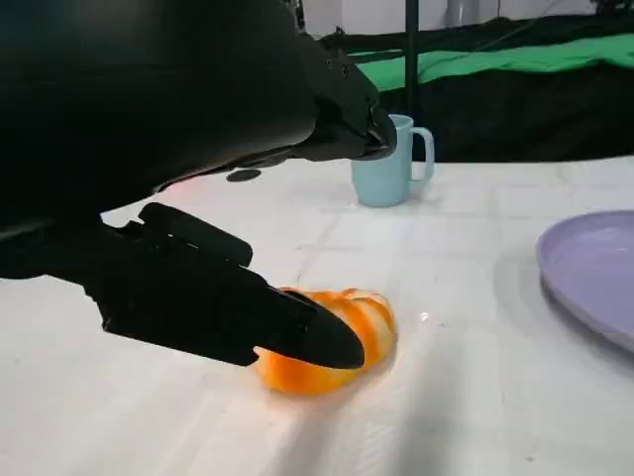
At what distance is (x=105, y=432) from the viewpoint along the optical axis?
0.804 feet

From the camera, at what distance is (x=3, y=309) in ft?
1.25

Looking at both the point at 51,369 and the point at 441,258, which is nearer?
the point at 51,369

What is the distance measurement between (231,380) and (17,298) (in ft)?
0.92

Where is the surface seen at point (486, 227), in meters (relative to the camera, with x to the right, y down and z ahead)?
(0.176, -0.013, 0.416)

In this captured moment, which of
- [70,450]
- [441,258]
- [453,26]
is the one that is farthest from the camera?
[453,26]

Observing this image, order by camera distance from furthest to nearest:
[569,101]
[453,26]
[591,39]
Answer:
[453,26]
[591,39]
[569,101]

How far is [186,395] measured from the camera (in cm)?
26.4

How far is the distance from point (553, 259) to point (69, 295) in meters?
0.46

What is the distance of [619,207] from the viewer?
0.42m

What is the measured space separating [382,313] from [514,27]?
1.08 metres

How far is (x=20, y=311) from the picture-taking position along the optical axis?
1.224ft

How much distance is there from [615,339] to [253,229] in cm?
36.1

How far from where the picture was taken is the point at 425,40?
950 millimetres

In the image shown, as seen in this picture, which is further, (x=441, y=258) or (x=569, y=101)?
(x=569, y=101)

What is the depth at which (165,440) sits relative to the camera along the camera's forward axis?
235mm

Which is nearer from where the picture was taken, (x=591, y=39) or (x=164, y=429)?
(x=164, y=429)

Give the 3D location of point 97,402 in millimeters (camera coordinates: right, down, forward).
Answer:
(-156, 113, 268)

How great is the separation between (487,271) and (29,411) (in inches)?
14.63

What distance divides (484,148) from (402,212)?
384 mm

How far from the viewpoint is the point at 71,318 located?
1.162 feet

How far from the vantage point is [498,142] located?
744 millimetres

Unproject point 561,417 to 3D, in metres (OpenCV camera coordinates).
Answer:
(0.135, 0.101, 0.218)
